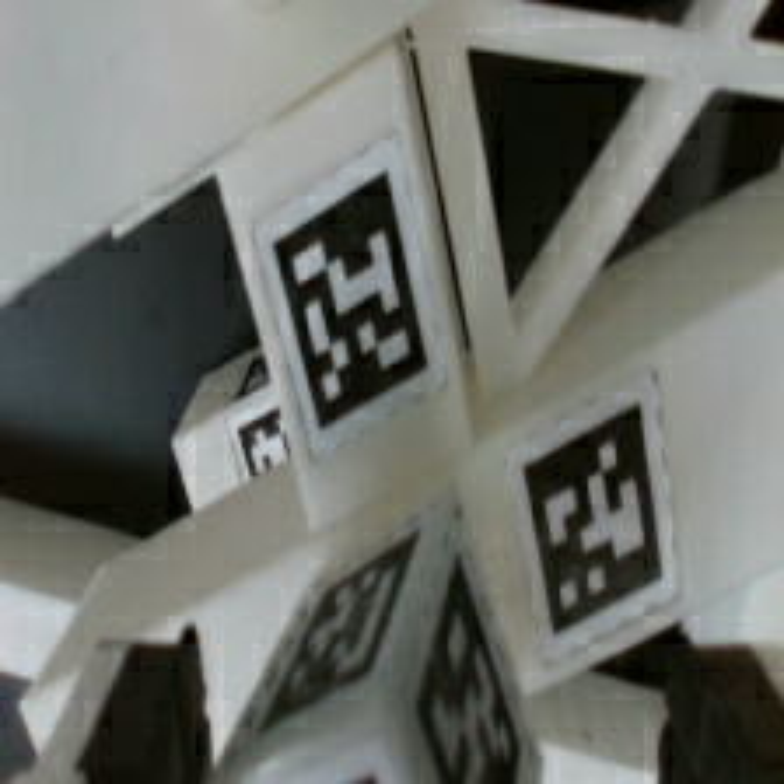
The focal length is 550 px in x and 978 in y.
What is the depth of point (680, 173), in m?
0.18
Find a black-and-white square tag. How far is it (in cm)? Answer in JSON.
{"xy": [344, 260], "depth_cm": 9.0}
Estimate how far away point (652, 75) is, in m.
0.09
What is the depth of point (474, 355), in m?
0.10
